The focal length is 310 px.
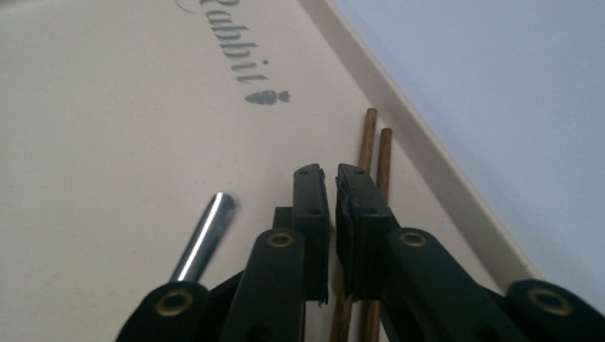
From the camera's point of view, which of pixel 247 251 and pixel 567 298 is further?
pixel 247 251

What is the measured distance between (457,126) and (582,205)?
0.056 metres

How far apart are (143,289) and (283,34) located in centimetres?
13.1

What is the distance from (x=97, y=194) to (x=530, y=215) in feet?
0.565

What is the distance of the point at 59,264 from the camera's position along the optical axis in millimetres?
113

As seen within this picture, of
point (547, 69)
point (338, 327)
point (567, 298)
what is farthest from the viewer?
point (547, 69)

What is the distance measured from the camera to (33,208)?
122 mm

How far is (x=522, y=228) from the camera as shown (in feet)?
0.390

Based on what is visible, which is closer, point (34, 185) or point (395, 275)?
point (395, 275)

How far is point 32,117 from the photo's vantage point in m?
0.140

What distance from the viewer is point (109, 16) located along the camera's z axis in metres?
0.166

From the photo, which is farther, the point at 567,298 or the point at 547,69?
the point at 547,69

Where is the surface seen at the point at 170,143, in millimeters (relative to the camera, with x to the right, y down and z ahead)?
(-57, -12, 133)

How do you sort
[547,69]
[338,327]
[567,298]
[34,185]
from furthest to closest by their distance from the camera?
[547,69]
[34,185]
[338,327]
[567,298]

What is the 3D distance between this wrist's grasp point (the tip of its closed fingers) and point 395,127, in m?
0.044

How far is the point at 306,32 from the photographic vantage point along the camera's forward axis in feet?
0.520

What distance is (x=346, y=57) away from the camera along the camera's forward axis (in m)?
0.148

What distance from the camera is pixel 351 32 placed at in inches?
5.71

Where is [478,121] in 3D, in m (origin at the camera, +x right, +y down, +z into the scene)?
(0.079, -0.022, 0.139)

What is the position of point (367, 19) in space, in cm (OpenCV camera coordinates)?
(3.5, -8.2, 16.6)

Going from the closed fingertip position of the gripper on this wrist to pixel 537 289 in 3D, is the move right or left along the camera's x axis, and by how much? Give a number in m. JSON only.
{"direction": "right", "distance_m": 0.034}

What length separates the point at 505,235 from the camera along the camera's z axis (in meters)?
0.103

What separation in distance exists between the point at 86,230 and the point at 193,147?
0.167 ft

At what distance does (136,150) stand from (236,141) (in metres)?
0.043

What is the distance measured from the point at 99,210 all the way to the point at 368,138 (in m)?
0.112

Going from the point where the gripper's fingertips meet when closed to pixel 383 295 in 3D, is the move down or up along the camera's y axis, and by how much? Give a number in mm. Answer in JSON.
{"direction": "down", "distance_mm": 23}

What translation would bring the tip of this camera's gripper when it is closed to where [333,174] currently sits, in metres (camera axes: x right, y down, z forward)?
(0.004, -0.005, 0.014)
